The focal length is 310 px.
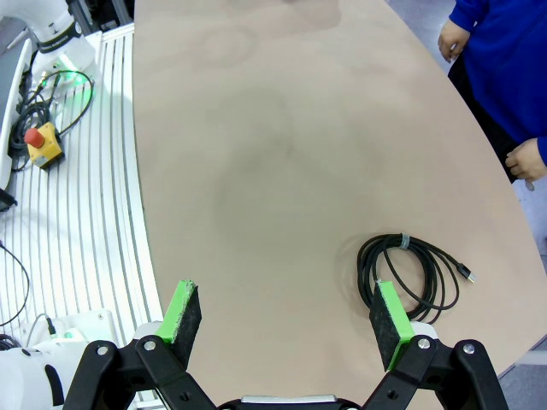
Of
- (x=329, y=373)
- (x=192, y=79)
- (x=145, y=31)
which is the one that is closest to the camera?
(x=329, y=373)

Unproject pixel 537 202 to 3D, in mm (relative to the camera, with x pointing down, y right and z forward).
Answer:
(-60, 1639, 1414)

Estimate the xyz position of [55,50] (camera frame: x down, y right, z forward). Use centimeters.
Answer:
(-42.2, -57.0, 58.7)

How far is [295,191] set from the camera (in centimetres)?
42.5

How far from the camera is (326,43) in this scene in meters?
0.54

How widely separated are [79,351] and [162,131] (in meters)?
0.39

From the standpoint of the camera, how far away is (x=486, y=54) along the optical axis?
0.54 m

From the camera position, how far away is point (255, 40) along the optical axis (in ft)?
1.75

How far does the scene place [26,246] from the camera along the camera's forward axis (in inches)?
20.93

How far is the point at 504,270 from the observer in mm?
386

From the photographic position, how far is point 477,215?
0.42m

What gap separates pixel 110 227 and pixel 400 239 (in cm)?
51.5

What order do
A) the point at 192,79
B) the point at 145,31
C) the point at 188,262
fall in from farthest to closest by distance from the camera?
the point at 145,31 → the point at 192,79 → the point at 188,262

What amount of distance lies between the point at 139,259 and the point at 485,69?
87.6 centimetres

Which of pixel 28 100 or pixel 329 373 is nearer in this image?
pixel 329 373

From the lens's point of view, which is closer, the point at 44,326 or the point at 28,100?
the point at 44,326

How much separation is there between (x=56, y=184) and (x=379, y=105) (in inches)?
27.15

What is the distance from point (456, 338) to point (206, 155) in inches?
17.69

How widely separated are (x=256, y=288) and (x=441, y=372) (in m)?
0.31

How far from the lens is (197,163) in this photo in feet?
1.44

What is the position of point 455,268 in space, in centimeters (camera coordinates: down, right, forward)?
(8.2, 26.5, 38.9)

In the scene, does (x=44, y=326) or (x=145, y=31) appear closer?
(x=44, y=326)

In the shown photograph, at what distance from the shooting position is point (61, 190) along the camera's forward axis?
579mm
